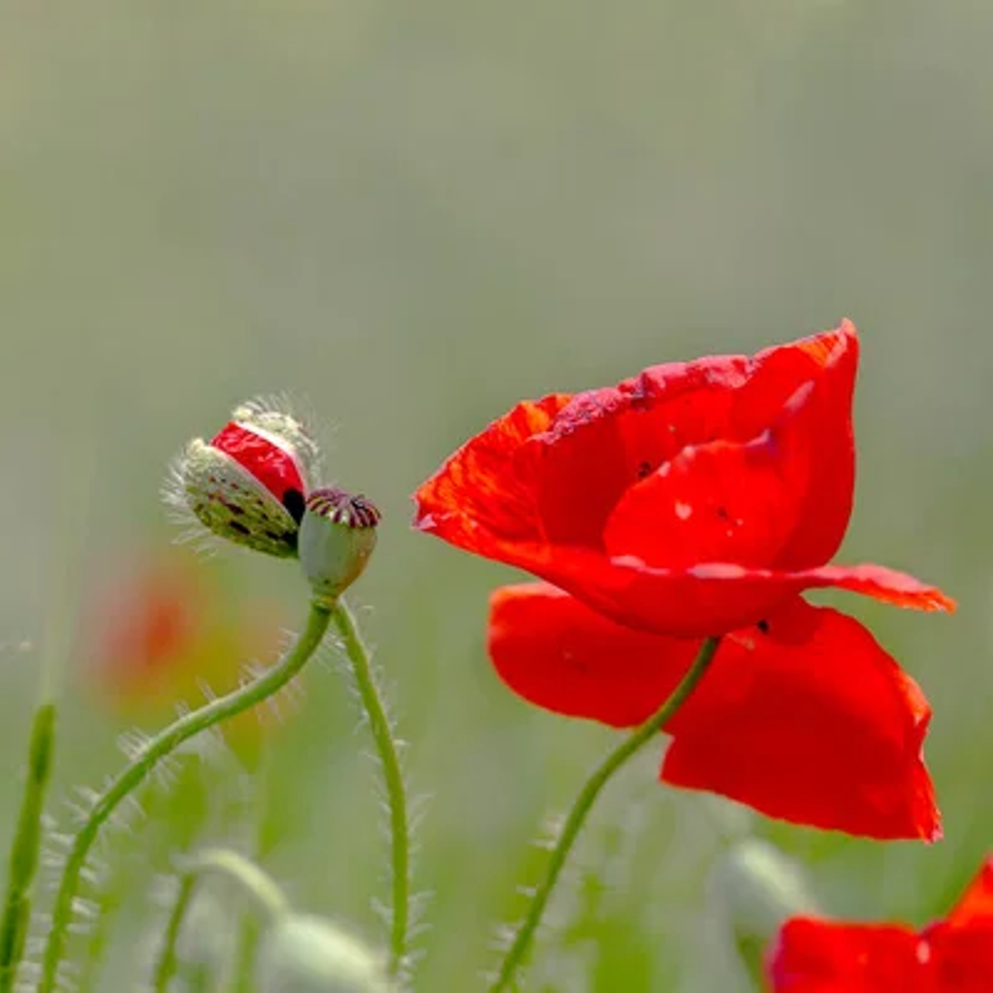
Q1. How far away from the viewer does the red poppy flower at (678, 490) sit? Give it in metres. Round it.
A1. 0.48 m

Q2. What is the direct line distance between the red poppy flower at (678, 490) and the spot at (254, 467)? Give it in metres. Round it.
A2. 0.05 m

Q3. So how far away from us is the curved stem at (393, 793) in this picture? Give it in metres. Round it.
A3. 0.47 m

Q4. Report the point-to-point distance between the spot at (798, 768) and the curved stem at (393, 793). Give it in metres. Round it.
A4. 0.06 m

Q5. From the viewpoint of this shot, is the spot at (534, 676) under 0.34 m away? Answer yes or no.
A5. no

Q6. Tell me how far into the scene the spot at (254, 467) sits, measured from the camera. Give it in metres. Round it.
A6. 0.48 m

